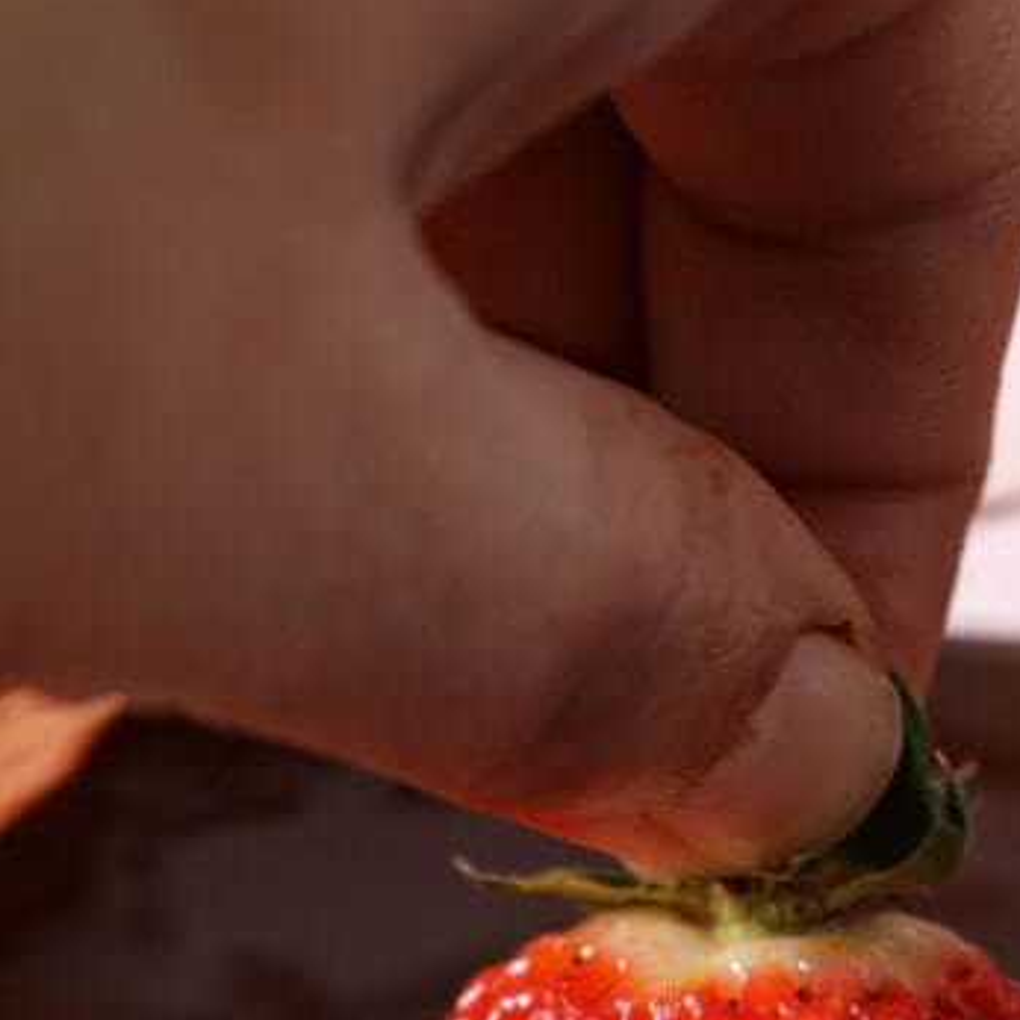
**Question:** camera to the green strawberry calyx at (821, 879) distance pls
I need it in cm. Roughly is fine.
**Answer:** 28

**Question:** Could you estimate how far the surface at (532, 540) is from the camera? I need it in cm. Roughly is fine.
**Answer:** 24

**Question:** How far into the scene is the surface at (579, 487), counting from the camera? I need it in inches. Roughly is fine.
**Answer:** 9

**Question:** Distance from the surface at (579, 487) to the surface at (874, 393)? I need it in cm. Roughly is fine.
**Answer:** 5

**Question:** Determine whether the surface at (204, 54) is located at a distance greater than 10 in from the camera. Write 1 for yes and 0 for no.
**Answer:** 0

